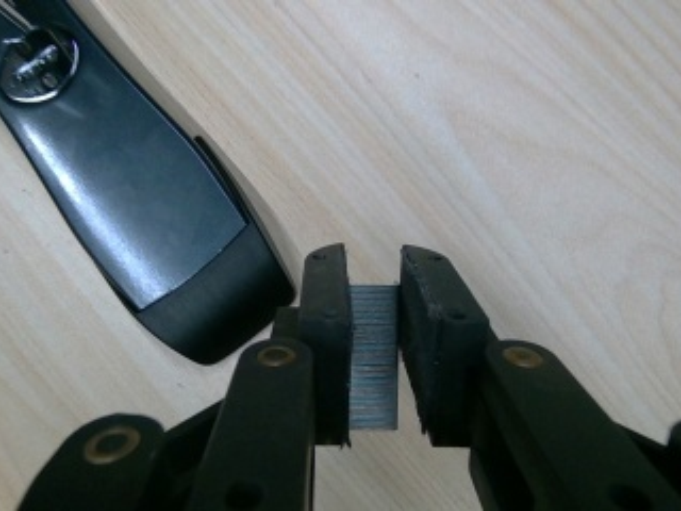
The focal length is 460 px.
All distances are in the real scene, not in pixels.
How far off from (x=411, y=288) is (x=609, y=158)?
4.13 inches

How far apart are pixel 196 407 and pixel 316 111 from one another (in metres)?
0.107

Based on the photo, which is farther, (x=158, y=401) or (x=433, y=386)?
(x=158, y=401)

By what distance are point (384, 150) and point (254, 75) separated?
0.052 m

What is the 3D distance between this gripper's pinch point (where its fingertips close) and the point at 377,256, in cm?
4.2

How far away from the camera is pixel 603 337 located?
0.149m

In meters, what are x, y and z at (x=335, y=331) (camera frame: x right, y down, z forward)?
(-0.001, 0.012, 0.076)

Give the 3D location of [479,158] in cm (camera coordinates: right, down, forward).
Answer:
(4.6, -3.2, 15.5)

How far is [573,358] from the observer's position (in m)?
0.149

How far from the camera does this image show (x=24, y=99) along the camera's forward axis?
144 millimetres

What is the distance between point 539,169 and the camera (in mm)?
154

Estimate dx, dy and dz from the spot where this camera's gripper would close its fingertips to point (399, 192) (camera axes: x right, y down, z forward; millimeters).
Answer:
(12, -27, 42)

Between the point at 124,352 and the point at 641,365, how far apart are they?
0.554 ft

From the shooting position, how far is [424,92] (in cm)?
15.7

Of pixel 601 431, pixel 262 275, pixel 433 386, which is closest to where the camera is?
pixel 601 431

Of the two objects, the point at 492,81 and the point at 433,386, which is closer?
the point at 433,386

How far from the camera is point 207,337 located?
143mm

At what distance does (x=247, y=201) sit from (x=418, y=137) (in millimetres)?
61

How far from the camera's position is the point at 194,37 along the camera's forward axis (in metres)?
0.161

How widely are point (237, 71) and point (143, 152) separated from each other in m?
0.044

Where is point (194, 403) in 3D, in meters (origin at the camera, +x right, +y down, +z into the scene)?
(-0.048, 0.049, 0.152)

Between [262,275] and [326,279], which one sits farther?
[262,275]

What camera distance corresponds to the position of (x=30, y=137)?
0.144 meters

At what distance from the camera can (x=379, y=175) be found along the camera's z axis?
0.510 ft

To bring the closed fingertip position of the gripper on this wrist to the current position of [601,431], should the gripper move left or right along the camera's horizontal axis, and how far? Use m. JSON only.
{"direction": "right", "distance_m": 0.024}

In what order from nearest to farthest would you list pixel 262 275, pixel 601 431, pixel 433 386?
pixel 601 431
pixel 433 386
pixel 262 275

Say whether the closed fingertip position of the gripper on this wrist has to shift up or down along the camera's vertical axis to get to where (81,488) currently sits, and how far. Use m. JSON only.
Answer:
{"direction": "down", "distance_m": 0.019}
